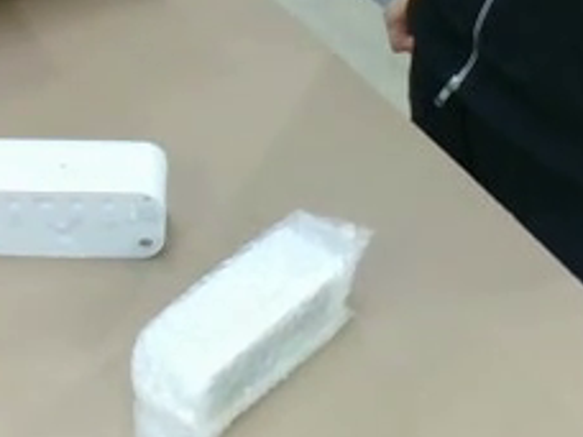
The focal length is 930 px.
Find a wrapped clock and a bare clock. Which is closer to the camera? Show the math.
Wrapped clock: pixel (239, 330), depth ≈ 51.4 cm
Bare clock: pixel (65, 195), depth ≈ 57.9 cm
Depths: 51.4 < 57.9
Answer: wrapped clock
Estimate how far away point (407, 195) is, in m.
0.708
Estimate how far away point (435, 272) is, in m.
0.663
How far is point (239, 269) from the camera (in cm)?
54.2
